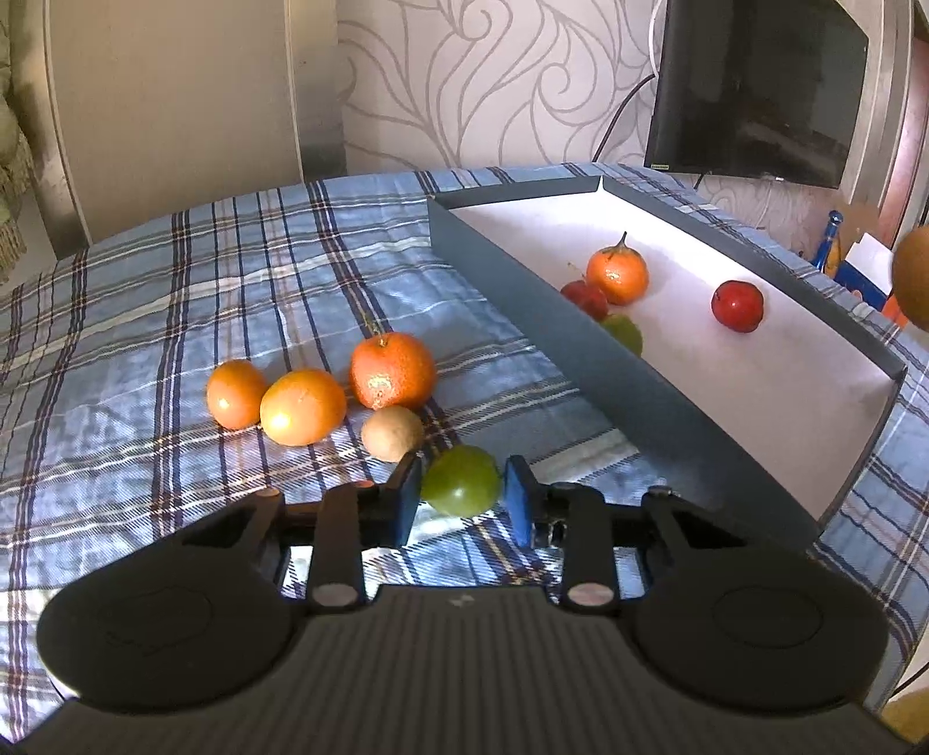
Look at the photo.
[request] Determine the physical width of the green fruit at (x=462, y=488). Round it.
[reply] About 0.03 m.
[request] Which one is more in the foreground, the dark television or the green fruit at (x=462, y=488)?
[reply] The green fruit, it seems.
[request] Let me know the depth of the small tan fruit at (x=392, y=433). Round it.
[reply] I'd estimate 0.16 m.
